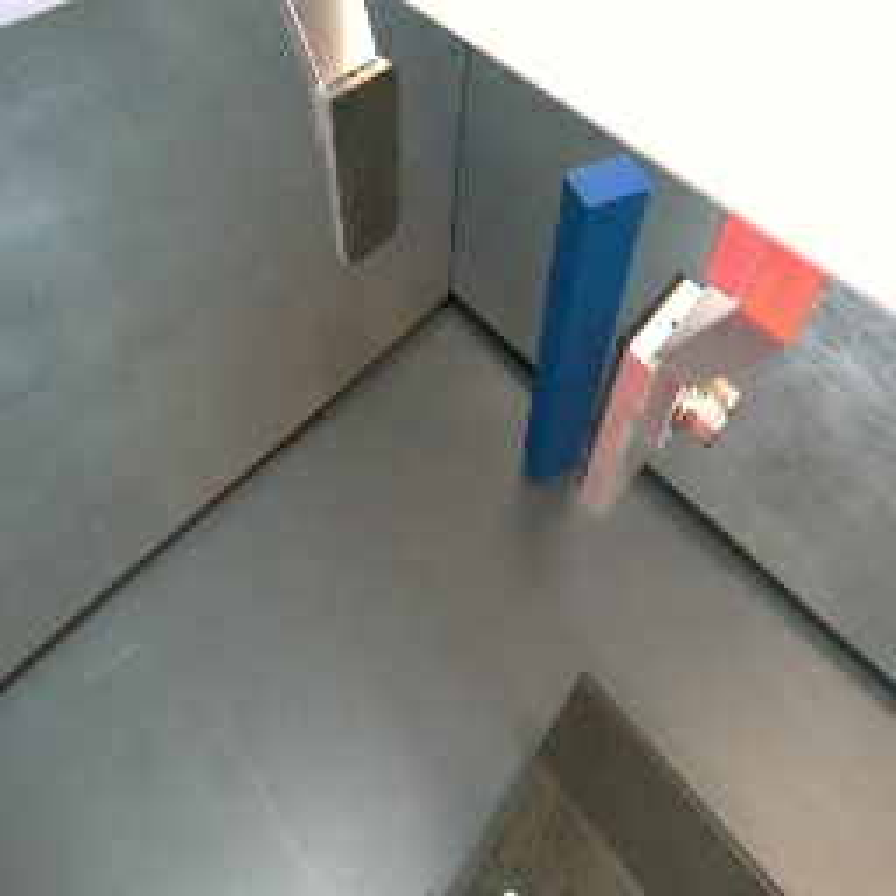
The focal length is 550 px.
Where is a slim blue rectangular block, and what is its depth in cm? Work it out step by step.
Position in the image: (586, 316)
Opposite edges: (542, 312), (615, 324)
Size in pixels = √((615 − 542)² + (324 − 312)²) = 74 px
Real size ≈ 3.6 cm
Depth = focal length × real size ÷ size in pixels = 550 × 3.6 ÷ 74 = 26.8 cm
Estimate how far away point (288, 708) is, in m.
0.279
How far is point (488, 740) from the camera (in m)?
0.273
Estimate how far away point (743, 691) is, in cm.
28.3
